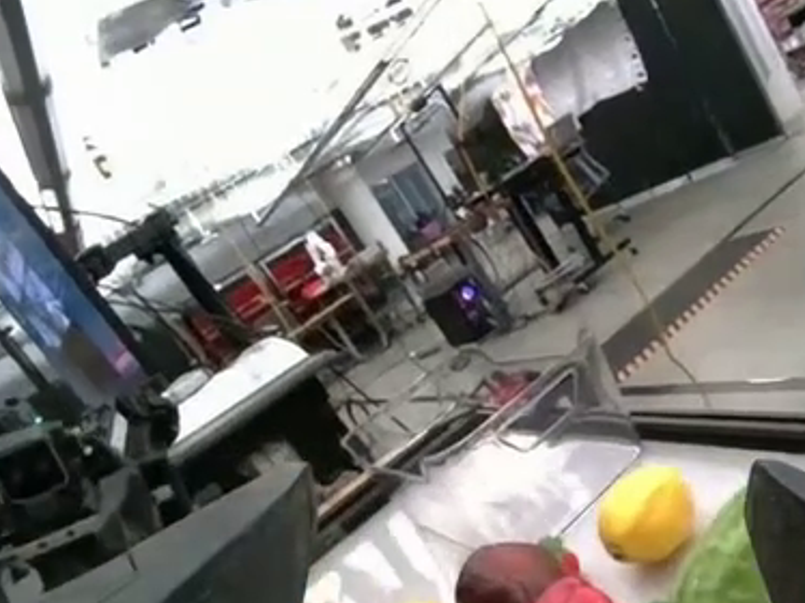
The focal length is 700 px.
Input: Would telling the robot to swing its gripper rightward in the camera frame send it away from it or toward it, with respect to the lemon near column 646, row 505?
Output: Toward it
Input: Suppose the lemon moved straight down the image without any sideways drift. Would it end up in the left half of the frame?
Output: No
